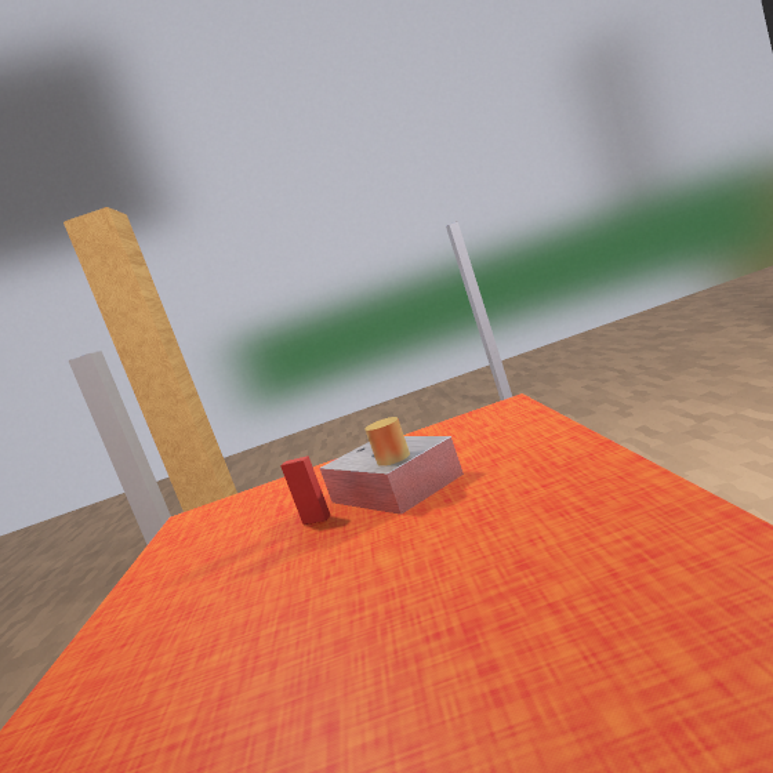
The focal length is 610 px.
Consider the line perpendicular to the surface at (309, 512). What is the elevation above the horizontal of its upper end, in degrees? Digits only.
0
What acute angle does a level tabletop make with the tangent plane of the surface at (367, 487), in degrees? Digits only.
90
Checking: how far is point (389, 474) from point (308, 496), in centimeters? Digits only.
11.6
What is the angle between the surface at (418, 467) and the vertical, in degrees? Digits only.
0
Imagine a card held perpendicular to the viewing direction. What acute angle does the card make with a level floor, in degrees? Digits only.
81
